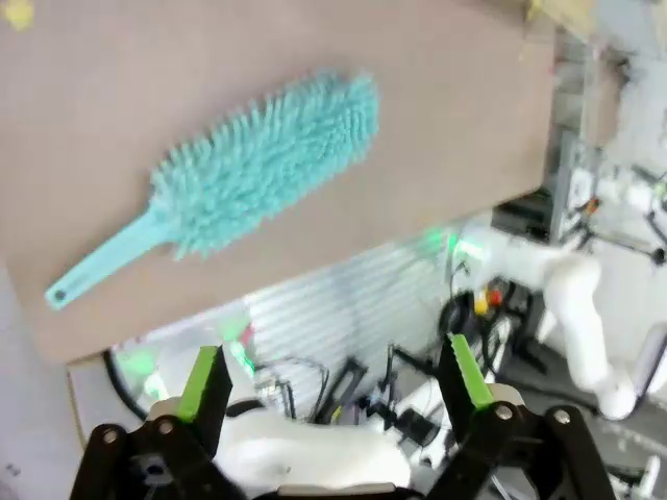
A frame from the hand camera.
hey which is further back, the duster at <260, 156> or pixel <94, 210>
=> duster at <260, 156>
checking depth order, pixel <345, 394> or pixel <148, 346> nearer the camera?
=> pixel <148, 346>
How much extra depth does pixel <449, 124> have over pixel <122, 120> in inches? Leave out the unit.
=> 12.2
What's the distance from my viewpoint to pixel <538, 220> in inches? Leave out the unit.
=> 91.9
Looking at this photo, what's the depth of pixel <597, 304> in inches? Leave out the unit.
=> 122.4
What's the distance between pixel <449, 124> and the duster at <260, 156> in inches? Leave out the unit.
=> 14.9
